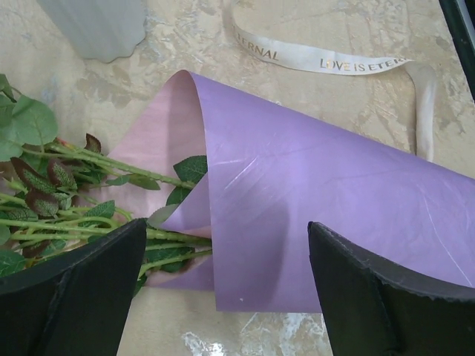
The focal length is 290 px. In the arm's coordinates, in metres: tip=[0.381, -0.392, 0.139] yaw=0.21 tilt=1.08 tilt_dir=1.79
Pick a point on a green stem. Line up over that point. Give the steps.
Green stem: at (187, 256)
Going straight down, the gripper lands at: (228, 231)
Error right in the image ≈ -0.035 m
Error up in the image ≈ -0.017 m
Image right, in the arm's axes = (cos(yaw), sin(yaw)) = (cos(0.21), sin(0.21)) = (0.978, 0.208)
Image up, in the arm's axes = (-sin(yaw), cos(yaw)) = (-0.208, 0.978)
Move = error right · image right + error up · image up = -0.035 · (0.978, 0.208) + (-0.017) · (-0.208, 0.978) = (-0.031, -0.024) m
Goal = tip + move = (0.381, -0.392) + (-0.031, -0.024) = (0.350, -0.416) m
Distance to move = √((-0.031)² + (-0.024)²) = 0.039 m
Lined up before the move (within 0.02 m)? 0.039 ≥ 0.02, so no
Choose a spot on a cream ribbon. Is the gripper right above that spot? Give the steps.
Cream ribbon: at (292, 55)
Going straight down, the gripper lands at: (228, 231)
Error right in the image ≈ 0.061 m
Error up in the image ≈ 0.185 m
Image right, in the arm's axes = (cos(yaw), sin(yaw)) = (cos(0.21), sin(0.21)) = (0.978, 0.208)
Image up, in the arm's axes = (-sin(yaw), cos(yaw)) = (-0.208, 0.978)
Move = error right · image right + error up · image up = 0.061 · (0.978, 0.208) + 0.185 · (-0.208, 0.978) = (0.021, 0.194) m
Goal = tip + move = (0.381, -0.392) + (0.021, 0.194) = (0.402, -0.198) m
Distance to move = √(0.021² + 0.194²) = 0.195 m
Lined up (within 0.02 m)? 0.195 ≥ 0.02, so no
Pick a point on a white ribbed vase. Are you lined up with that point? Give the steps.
White ribbed vase: at (105, 30)
Going straight down, the gripper lands at: (228, 231)
Error right in the image ≈ -0.114 m
Error up in the image ≈ 0.179 m
Image right, in the arm's axes = (cos(yaw), sin(yaw)) = (cos(0.21), sin(0.21)) = (0.978, 0.208)
Image up, in the arm's axes = (-sin(yaw), cos(yaw)) = (-0.208, 0.978)
Move = error right · image right + error up · image up = -0.114 · (0.978, 0.208) + 0.179 · (-0.208, 0.978) = (-0.149, 0.151) m
Goal = tip + move = (0.381, -0.392) + (-0.149, 0.151) = (0.232, -0.241) m
Distance to move = √((-0.149)² + 0.151²) = 0.212 m
Lined up (within 0.02 m)? 0.212 ≥ 0.02, so no
